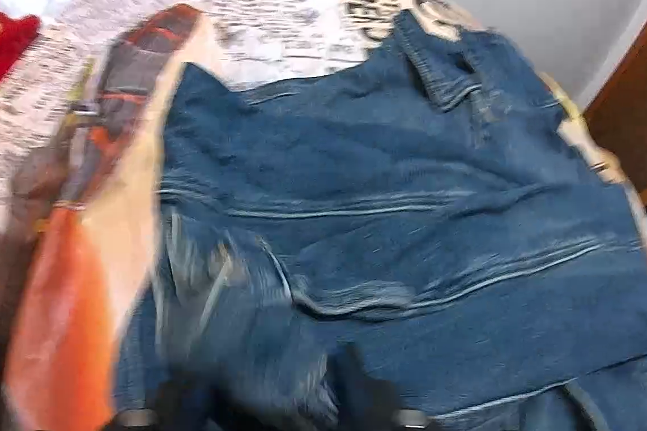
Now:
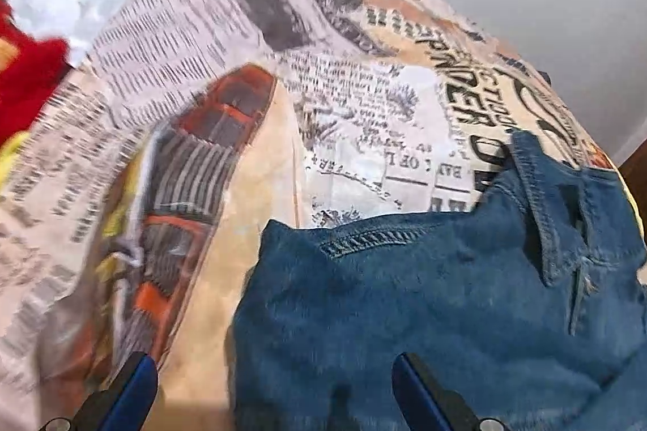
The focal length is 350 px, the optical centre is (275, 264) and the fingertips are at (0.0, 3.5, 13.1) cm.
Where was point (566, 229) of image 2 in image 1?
[449, 69]
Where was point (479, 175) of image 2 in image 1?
[369, 50]
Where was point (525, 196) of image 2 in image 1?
[401, 48]
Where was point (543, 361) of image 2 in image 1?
[446, 162]
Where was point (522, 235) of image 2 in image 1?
[407, 77]
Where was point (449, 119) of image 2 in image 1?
[344, 20]
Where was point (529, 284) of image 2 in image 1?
[419, 108]
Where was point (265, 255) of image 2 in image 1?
[179, 88]
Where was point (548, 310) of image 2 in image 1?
[445, 130]
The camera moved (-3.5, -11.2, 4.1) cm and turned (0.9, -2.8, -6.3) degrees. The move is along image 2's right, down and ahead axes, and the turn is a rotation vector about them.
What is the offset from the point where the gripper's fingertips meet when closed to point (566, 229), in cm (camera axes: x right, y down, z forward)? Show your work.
Match in image 1: (449, 69)
Lens distortion: too large to triangulate
Estimated depth ≈ 17.8 cm
Right of the camera ≈ 20.2 cm
Down from the camera ≈ -2.4 cm
Offset = (right, down, depth) - fingertips = (20.2, -2.4, 17.8) - (0.0, 3.5, 13.1) = (20.2, -5.9, 4.7) cm
Between the fingers? no
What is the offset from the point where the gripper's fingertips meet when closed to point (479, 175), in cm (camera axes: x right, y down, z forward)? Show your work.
Match in image 1: (369, 50)
Lens distortion: too large to triangulate
Estimated depth ≈ 22.5 cm
Right of the camera ≈ 15.4 cm
Down from the camera ≈ -6.7 cm
Offset = (right, down, depth) - fingertips = (15.4, -6.7, 22.5) - (0.0, 3.5, 13.1) = (15.4, -10.2, 9.4) cm
Between the fingers? no
